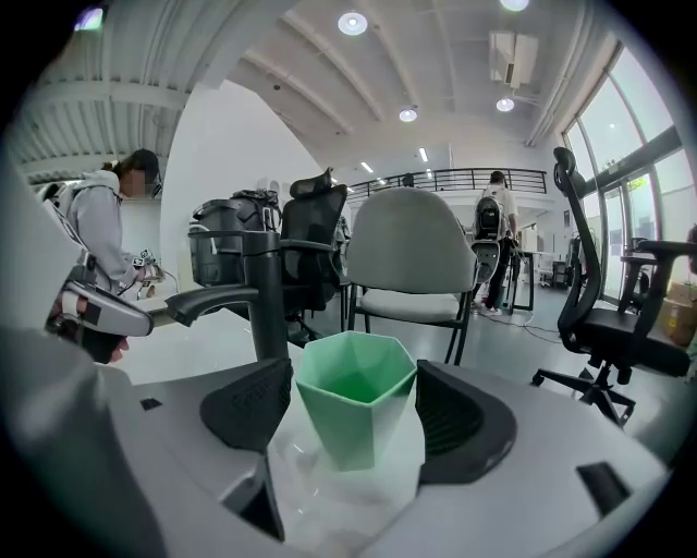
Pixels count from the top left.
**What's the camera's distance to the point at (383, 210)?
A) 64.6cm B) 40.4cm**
B

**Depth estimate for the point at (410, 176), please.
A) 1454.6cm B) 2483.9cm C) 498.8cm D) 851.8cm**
C

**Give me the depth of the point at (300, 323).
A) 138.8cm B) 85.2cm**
B

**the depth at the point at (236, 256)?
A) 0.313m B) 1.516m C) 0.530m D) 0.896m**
D

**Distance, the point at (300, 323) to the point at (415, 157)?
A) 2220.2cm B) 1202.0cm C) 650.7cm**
C

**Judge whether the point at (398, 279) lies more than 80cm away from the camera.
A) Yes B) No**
B

